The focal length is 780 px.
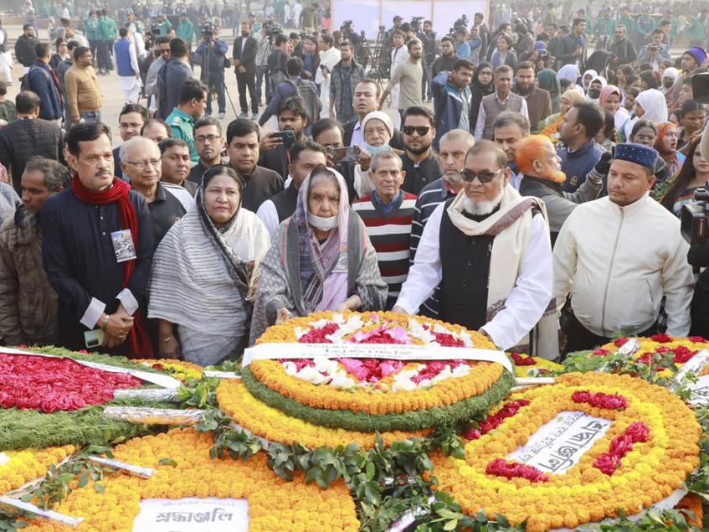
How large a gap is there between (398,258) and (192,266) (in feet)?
4.46

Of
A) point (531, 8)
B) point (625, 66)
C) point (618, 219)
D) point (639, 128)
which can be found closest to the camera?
point (618, 219)

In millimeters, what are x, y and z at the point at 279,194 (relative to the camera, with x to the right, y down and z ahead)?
(-529, -500, 5461)

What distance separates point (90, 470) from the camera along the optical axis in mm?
3006

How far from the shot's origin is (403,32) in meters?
15.6

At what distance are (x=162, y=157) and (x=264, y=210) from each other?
93cm

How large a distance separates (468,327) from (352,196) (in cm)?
223

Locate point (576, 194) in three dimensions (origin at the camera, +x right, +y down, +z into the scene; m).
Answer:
(1.66, -0.53, 5.85)

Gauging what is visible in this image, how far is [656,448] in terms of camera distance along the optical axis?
302cm

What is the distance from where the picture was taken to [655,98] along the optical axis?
9.97m

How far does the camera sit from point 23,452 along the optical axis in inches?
121

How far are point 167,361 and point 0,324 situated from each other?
1.31m

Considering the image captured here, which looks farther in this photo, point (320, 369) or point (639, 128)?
point (639, 128)

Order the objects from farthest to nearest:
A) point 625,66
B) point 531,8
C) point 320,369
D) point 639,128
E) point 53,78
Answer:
point 531,8, point 625,66, point 53,78, point 639,128, point 320,369

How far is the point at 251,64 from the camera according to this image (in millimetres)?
16203

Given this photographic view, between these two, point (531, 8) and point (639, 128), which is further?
point (531, 8)

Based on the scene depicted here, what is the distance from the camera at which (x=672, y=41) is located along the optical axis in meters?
32.0

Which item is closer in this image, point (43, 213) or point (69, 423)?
point (69, 423)

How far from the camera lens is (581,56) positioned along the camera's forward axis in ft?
63.8

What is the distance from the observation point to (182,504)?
2887 millimetres

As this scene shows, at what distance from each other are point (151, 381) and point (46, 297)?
1.56 meters

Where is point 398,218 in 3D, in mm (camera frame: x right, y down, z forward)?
(287, -315, 5146)

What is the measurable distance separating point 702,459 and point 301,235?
2.35 m
